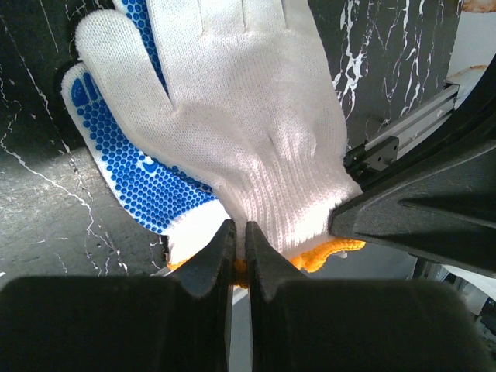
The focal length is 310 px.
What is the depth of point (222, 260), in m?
0.092
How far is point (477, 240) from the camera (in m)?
0.140
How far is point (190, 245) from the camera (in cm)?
23.7
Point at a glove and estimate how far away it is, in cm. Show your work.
Pixel: (249, 120)
Edges: (142, 150), (335, 93)
Apparent size = sqrt((335 - 142)^2 + (150 - 93)^2) = 201 px
True size: about 11.4 cm
Depth = focal length * true size / apparent size = 310 * 11.4 / 201 = 17.6 cm
